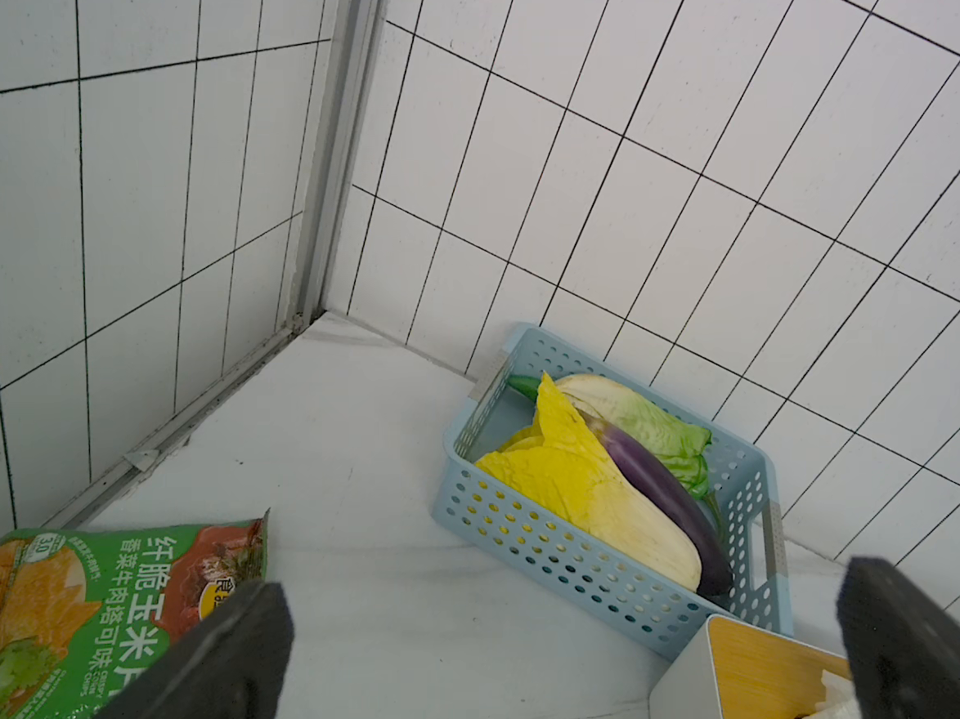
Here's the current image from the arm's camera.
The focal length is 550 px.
Operator here: in the gripper camera, should I jog up or down to aim at the green snack bag seen at <77, 627>? -> Down.
Teleop check — nudging the hand 60mm forward, would it still be short of the green snack bag seen at <77, 627>? -> yes
If the gripper were to line up with the green snack bag seen at <77, 627>, would it shift left or right? -> Hmm, left.
